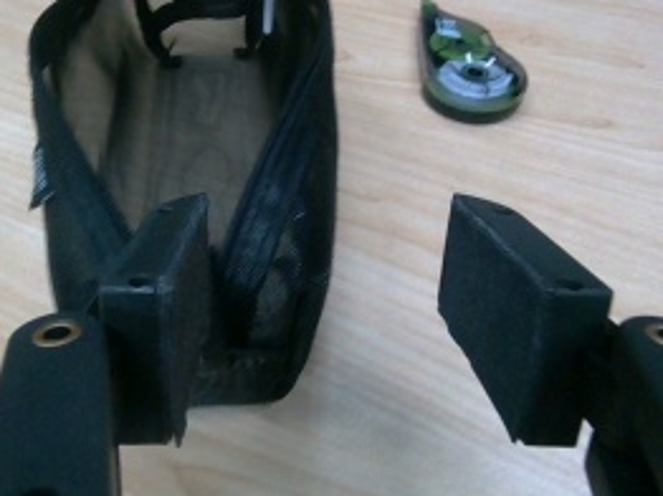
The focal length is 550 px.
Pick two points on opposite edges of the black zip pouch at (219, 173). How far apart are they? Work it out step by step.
Actual size ≈ 8.3 cm
Opposite edges: (36, 177), (334, 171)
Size in the image = √((334 − 36)² + (177 − 171)²) = 298 px
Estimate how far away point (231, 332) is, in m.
0.131
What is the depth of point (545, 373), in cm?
7.5
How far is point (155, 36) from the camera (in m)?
0.283
